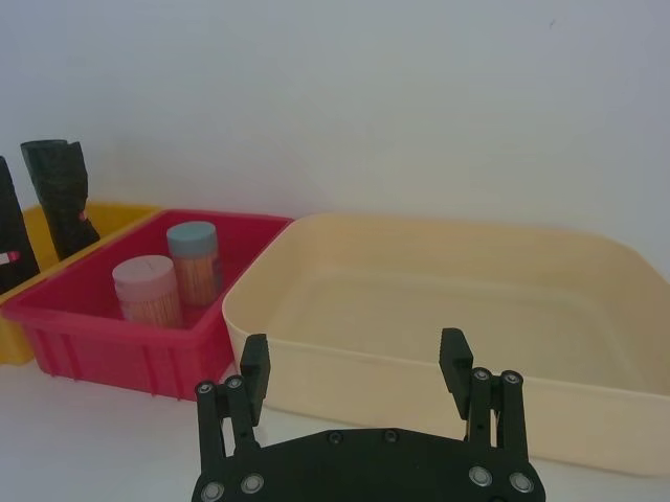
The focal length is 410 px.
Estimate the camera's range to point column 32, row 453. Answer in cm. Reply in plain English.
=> Approximately 29.1 cm.
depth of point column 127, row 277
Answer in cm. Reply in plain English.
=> Maybe 33.5 cm.
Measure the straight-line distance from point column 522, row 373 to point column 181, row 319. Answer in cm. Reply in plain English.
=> ~30.9 cm
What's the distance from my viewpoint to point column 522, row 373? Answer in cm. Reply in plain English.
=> Maybe 36.0 cm.
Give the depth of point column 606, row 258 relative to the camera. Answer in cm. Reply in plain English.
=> Estimated at 42.1 cm.
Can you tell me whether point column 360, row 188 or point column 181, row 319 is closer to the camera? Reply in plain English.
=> It looks like point column 181, row 319 is nearer.
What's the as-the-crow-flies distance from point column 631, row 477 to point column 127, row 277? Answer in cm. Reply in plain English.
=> I get 39.5 cm.
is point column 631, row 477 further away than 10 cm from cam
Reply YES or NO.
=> YES
